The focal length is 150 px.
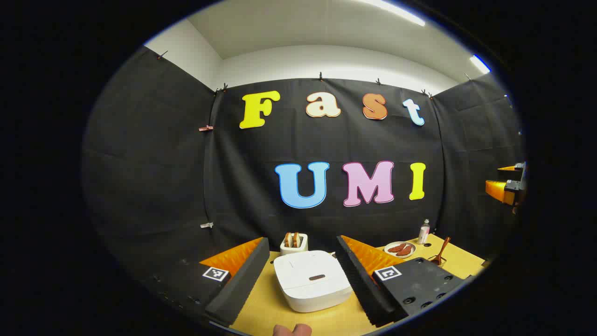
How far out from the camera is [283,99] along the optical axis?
0.94 meters

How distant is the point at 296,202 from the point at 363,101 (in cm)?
92.1

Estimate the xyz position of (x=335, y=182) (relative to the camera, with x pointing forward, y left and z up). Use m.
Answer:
(0.886, -0.218, -0.080)

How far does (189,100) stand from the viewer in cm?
68.9

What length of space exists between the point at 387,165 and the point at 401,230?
22.23 inches

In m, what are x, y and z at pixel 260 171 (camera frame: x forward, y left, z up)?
(0.909, 0.249, -0.006)

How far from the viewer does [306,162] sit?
0.91 m

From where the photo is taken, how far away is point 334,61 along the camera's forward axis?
3.196 feet

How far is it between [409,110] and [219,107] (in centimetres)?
149.4

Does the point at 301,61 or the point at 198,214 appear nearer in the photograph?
the point at 198,214

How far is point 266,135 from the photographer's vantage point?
3.016ft

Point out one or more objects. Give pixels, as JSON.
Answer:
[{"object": "shut rice cooker", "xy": [312, 279]}]

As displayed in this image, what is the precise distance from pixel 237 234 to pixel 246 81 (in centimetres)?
134.9

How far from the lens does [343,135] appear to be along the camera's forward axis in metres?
0.91

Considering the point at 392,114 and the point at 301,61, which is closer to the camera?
the point at 392,114

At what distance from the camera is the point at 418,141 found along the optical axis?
2.775 ft

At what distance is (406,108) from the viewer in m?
0.87
